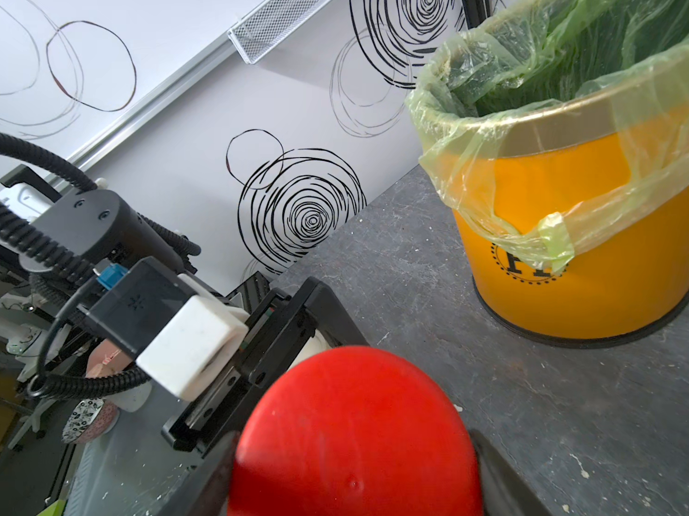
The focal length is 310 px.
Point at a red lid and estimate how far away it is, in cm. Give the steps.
Location: (354, 466)
Edge pixels: (237, 447), (472, 447)
Size in the image = 472 - 237 = 235 px
Actual size ≈ 6.1 cm
Distance from the camera = focal length · actual size / size in the image = 310 · 6.1 / 235 = 8.0 cm
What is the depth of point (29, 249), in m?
0.143
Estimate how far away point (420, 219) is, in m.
0.606
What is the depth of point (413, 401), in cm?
8.2
